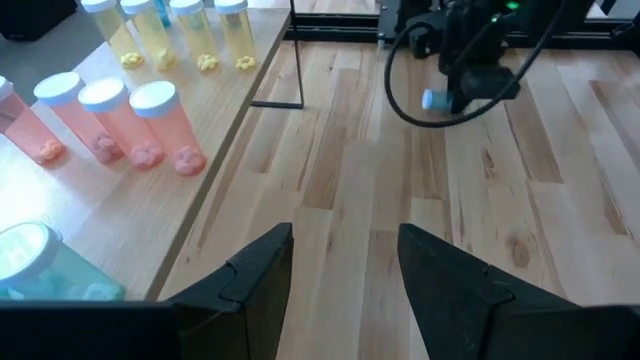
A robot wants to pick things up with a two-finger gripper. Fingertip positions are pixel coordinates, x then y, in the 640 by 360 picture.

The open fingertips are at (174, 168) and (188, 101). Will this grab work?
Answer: Yes

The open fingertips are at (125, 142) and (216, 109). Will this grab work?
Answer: No

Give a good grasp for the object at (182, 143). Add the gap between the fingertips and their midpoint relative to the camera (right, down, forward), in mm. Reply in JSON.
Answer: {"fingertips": [[165, 173], [185, 98]], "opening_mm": 71, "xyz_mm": [-94, -32, 209]}

